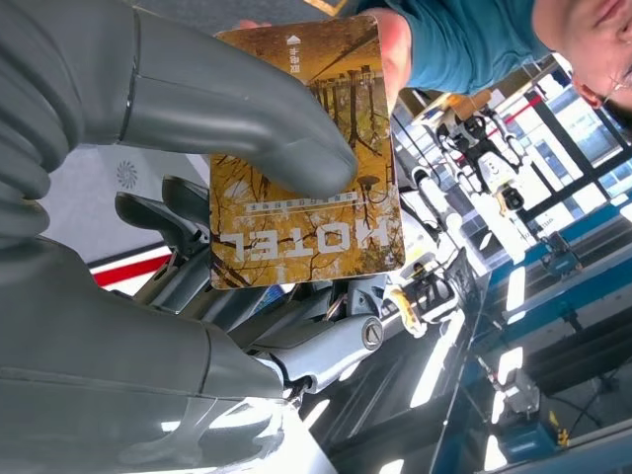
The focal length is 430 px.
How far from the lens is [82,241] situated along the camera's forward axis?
114.81 inches

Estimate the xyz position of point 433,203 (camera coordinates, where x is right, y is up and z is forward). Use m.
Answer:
(0.596, 0.168, 2.132)

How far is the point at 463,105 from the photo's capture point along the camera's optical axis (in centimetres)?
240.7

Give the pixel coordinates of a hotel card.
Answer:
(304,225)

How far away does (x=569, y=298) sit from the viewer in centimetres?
357.8

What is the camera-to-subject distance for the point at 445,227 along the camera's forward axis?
2109 millimetres

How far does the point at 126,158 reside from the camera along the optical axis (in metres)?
1.427

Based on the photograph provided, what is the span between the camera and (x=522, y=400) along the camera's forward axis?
1839 millimetres

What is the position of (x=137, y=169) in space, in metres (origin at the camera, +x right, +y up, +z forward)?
(-0.573, 0.219, 1.409)

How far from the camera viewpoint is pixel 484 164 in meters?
3.940

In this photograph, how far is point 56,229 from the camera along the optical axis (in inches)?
102.61
